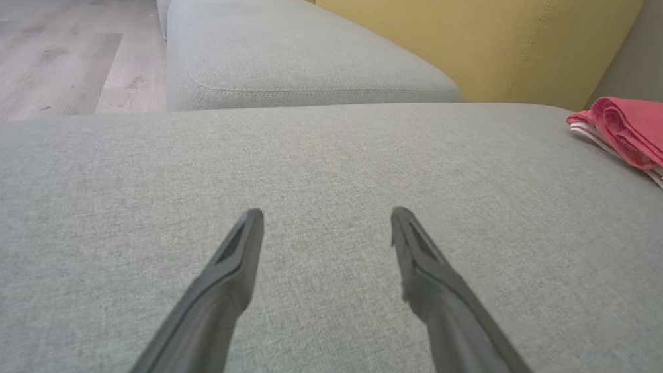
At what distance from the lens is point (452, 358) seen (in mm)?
65

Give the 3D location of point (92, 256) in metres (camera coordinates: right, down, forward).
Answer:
(-0.112, 0.033, 0.146)

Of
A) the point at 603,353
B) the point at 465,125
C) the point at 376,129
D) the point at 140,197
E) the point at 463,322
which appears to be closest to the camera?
the point at 463,322

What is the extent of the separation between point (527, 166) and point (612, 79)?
2.254 ft

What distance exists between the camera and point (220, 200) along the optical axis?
190 mm

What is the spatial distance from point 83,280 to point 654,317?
0.290m

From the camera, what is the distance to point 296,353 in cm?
12.6

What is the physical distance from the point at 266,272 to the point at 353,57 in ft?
1.787

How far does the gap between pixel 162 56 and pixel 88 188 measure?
5.492ft

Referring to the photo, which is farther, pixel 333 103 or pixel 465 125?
pixel 333 103

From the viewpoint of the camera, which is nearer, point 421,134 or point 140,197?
point 140,197

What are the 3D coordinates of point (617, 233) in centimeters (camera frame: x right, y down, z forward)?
(20.2, 3.3, 22.5)

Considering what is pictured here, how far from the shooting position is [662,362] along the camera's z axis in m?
0.150

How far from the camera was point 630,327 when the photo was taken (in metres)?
0.162

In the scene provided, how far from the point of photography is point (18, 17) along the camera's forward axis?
1860 mm

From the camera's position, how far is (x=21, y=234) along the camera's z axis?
151mm

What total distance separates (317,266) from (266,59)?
468 millimetres

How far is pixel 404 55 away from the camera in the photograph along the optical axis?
70.9 centimetres

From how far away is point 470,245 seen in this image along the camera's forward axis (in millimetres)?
189

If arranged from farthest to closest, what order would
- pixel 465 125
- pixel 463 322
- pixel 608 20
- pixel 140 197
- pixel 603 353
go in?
1. pixel 608 20
2. pixel 465 125
3. pixel 140 197
4. pixel 603 353
5. pixel 463 322

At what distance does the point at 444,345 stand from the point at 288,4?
1144 millimetres

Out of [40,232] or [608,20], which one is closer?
[40,232]

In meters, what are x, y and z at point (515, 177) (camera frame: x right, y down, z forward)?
(0.149, -0.007, 0.263)
